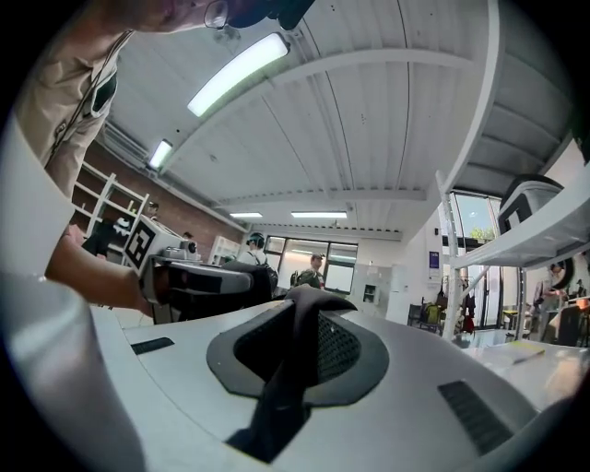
In this image, the depth of the surface at 299,147 is roughly 1.8 meters.
In this image, the depth of the surface at 193,203 is roughly 3.8 meters.
In this image, the depth of the surface at 368,185 is roughly 2.2 meters.
In this image, the depth of the surface at 341,278 is roughly 4.1 meters.
